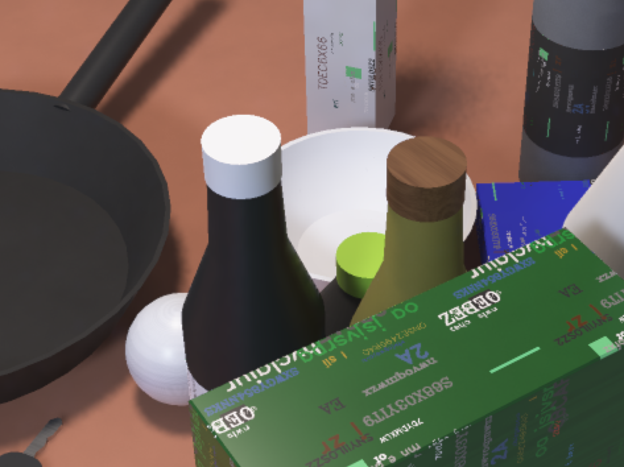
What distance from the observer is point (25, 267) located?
33.87 inches

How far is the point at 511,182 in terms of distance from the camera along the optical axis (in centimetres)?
86.9

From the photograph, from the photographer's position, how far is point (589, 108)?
2.755 ft

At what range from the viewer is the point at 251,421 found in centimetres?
48.7

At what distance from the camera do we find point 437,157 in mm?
568

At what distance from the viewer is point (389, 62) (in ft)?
3.014

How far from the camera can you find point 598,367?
0.506m

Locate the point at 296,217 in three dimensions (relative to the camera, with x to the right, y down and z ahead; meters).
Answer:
(-0.009, -0.009, 0.877)

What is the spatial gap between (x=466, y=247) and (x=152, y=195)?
0.180 meters

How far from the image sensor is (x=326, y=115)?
92.5cm

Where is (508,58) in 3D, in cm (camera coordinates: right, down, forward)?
(13.0, -11.6, 100.3)

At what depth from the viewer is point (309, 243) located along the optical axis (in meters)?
0.869

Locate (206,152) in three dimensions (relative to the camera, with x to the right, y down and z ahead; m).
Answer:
(-0.039, -0.030, 0.573)
